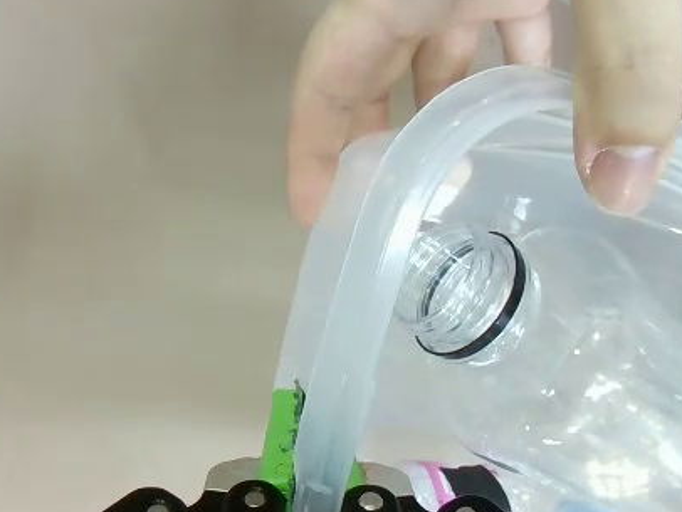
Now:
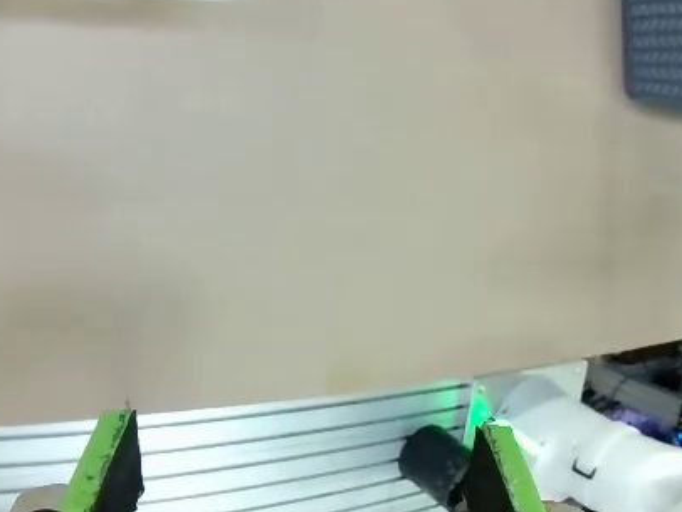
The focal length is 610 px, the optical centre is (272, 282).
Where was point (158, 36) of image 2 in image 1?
[137, 451]
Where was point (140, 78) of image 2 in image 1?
[117, 488]
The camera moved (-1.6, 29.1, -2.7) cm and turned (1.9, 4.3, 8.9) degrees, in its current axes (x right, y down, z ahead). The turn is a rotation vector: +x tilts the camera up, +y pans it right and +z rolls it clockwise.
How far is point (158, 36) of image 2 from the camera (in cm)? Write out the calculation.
In image 1: (137, 451)
Lens distortion: too large to triangulate
Estimated depth ≈ 37.4 cm
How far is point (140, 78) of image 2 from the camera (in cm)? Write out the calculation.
In image 1: (117, 488)
Lens distortion: too large to triangulate
Estimated depth ≈ 37.6 cm
